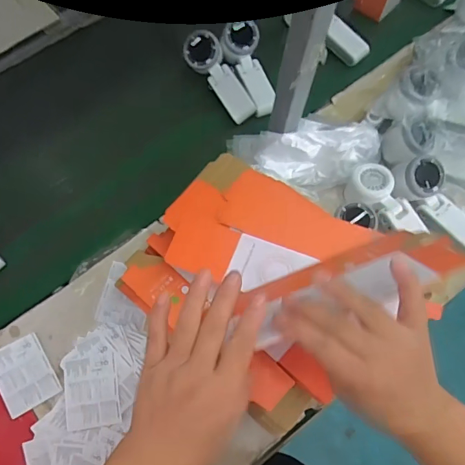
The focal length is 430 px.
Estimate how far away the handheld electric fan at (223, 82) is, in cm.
69.4
